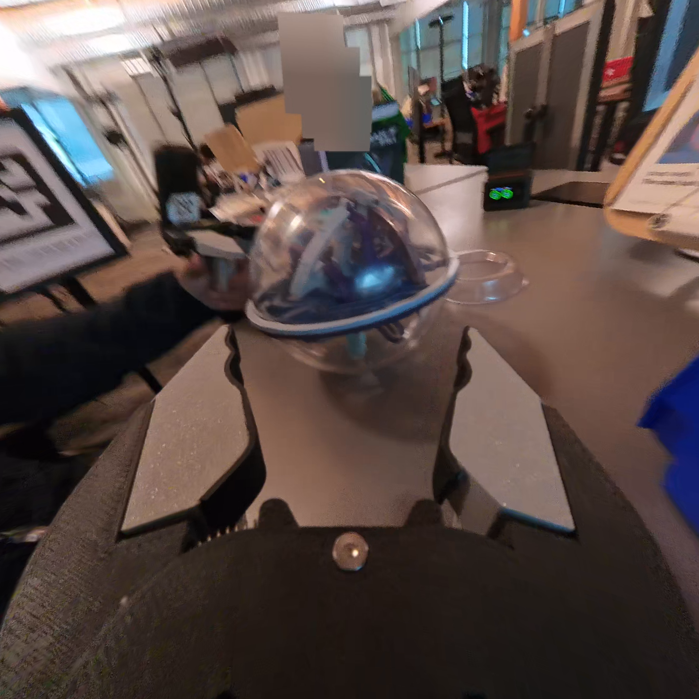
[INFO] the spot at (470, 160) vs the spot at (253, 330) closest: the spot at (253, 330)
[INFO] viewer distance to the spot at (676, 189): 10.5 in
[INFO] which farther the spot at (338, 587) or the spot at (444, 330): the spot at (444, 330)
[INFO] camera-nearest of the spot at (692, 166) and the spot at (514, 22): the spot at (692, 166)
